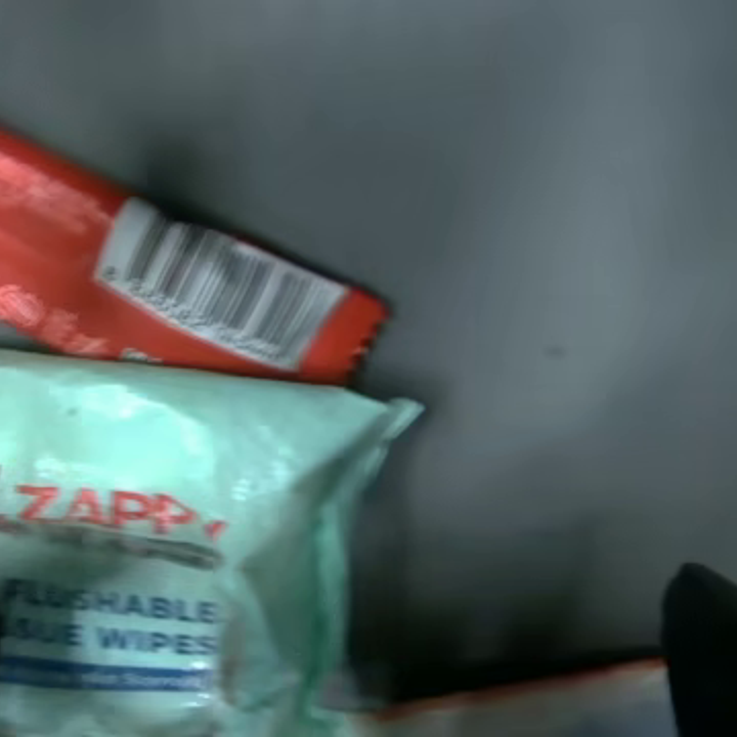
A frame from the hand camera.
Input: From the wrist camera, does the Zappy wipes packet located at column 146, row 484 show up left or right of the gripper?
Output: Left.
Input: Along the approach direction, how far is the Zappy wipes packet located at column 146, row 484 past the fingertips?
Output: 0.007 metres.
